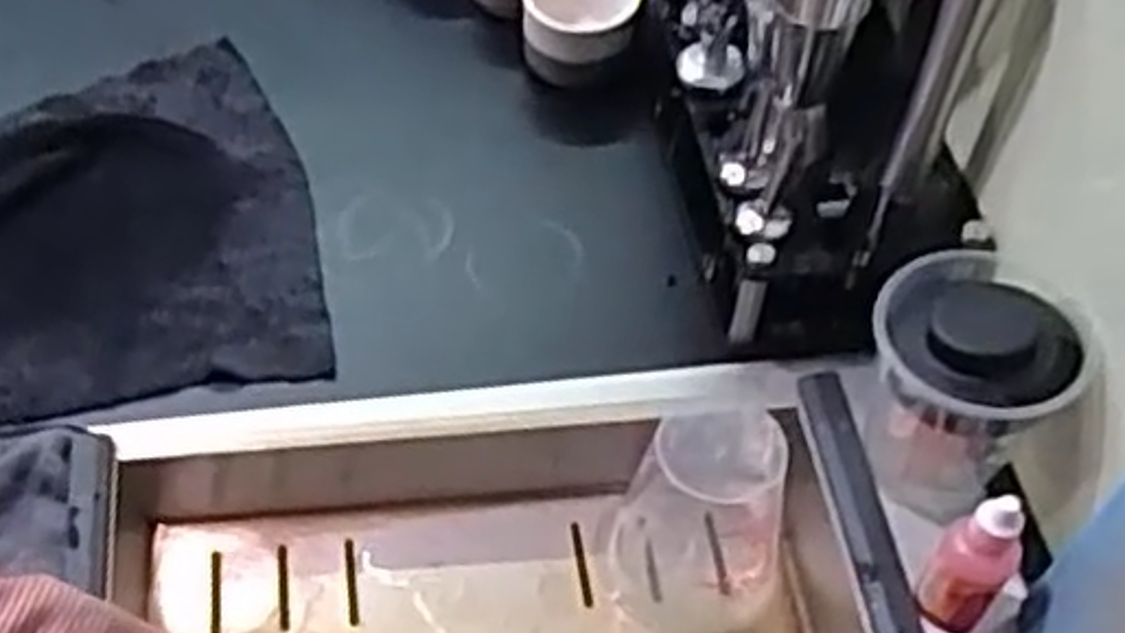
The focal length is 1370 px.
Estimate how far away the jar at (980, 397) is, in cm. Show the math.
Edge pixels: (950, 249), (950, 520)
True span ≈ 12.1 cm
Span in pixels = 520 − 249 = 271 px
Depth = focal length × true span ÷ span in pixels = 1370 × 12.1 ÷ 271 = 61.2 cm
